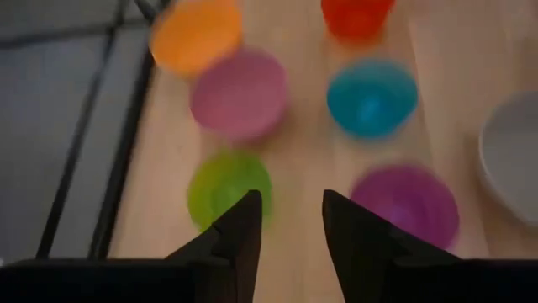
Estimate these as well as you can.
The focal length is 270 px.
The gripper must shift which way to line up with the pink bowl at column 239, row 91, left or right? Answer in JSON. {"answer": "left"}
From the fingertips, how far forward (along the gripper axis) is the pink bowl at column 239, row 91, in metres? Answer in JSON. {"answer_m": 0.329}
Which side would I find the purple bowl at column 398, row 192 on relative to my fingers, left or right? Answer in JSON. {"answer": "right"}
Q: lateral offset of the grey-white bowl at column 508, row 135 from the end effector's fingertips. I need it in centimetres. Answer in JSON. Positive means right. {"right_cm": 29.6}
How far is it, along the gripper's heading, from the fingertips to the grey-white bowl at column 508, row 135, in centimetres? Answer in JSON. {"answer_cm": 24.0}
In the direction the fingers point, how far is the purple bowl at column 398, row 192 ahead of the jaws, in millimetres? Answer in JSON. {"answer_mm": 218}
